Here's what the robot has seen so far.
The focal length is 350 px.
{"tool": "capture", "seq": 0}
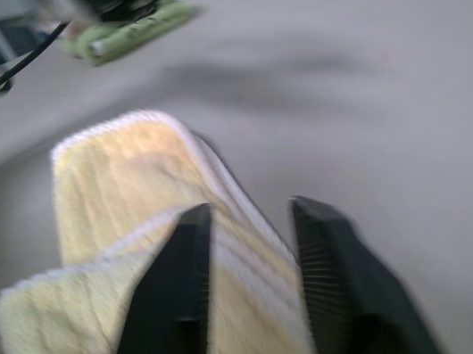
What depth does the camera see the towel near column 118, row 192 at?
Somewhere near 23.3 cm.

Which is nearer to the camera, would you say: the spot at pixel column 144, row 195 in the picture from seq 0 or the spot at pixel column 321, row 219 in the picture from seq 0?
The spot at pixel column 321, row 219 in the picture from seq 0.

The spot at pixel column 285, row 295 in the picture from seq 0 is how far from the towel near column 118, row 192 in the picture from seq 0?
About 13.5 cm.

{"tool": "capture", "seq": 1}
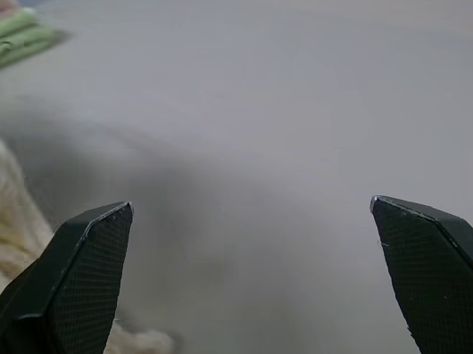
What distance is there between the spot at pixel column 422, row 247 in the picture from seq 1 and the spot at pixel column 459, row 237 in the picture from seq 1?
Best guess: 0.9 cm.

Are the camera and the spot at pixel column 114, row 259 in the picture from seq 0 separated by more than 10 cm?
yes

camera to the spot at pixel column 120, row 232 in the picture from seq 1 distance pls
The camera is 9.3 cm from the spot at pixel column 120, row 232 in the picture from seq 1.

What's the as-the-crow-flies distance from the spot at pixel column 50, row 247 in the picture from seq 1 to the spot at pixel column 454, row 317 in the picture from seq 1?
~8.1 cm

